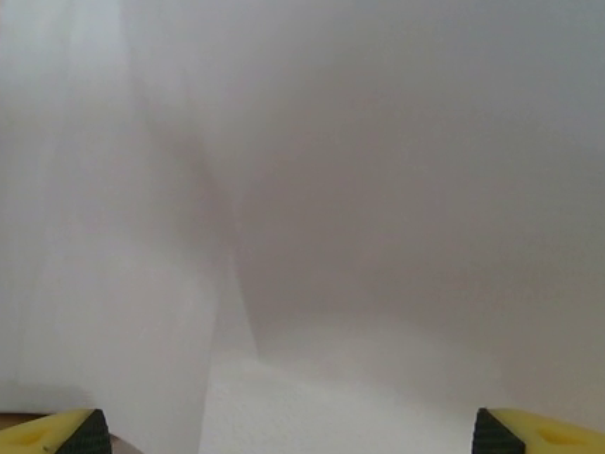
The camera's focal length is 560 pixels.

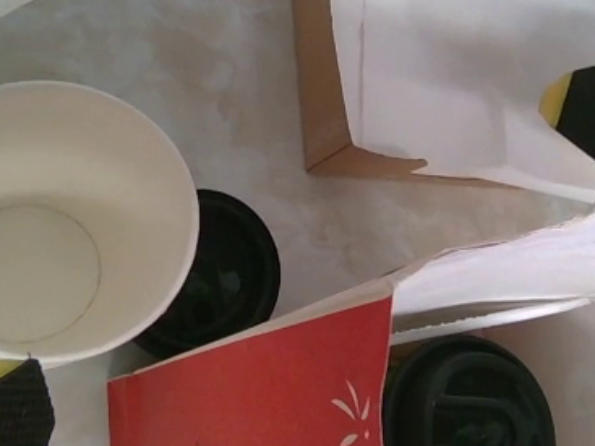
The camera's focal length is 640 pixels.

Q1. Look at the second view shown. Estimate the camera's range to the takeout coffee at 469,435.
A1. Estimated at 11.6 inches.

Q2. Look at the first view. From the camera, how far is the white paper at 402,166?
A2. That's 7.7 inches.

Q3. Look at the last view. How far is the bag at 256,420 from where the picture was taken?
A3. The bag at 256,420 sits about 7.4 inches away.

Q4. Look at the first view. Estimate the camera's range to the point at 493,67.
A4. Approximately 7.5 inches.

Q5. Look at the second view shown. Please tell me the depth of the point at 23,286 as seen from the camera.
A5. 11.5 inches or so.

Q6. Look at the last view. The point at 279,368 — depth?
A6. Looks like 6.9 inches.

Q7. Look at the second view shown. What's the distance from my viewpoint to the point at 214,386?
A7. Roughly 8.3 inches.

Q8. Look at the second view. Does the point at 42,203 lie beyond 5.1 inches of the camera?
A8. Yes.

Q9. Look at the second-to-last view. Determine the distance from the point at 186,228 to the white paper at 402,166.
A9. approx 3.4 inches

